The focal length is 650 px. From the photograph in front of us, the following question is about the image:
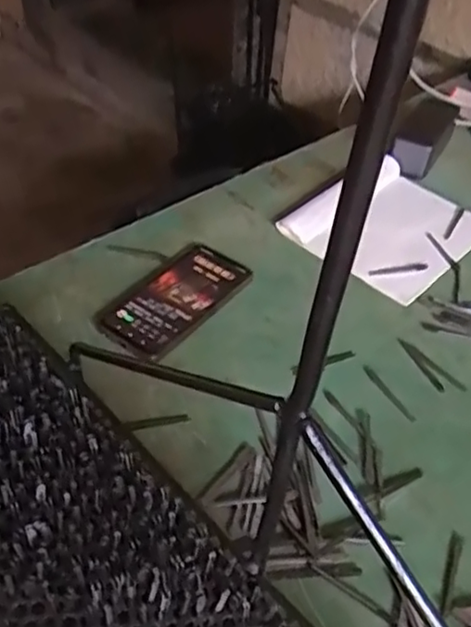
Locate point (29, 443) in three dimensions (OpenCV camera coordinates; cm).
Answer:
(-13.8, 8.7, 42.7)

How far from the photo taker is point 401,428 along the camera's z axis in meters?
0.565

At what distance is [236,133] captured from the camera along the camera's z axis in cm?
141.5

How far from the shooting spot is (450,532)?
49.2cm

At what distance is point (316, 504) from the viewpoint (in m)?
0.505

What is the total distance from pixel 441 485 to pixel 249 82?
97.6cm

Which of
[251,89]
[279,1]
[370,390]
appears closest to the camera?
[370,390]

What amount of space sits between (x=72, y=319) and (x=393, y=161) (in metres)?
0.452

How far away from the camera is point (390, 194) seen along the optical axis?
0.797 meters

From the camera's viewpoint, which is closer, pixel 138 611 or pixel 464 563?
pixel 138 611

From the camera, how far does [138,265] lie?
0.697 meters

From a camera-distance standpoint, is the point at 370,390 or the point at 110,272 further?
the point at 110,272

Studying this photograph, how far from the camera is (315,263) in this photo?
0.670 m

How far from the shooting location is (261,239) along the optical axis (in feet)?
2.377

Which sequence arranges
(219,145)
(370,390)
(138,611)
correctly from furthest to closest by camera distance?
(219,145)
(370,390)
(138,611)

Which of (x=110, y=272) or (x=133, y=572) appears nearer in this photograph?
(x=133, y=572)

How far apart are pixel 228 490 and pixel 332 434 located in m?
0.101

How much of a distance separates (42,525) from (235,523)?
155mm

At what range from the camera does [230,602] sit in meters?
0.372

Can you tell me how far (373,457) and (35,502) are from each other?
27.4 centimetres

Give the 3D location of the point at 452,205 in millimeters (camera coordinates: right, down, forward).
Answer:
(264, -132, 809)

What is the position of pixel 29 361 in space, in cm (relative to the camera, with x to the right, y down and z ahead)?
(-15.5, 3.6, 48.5)

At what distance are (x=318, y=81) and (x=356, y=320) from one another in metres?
0.898
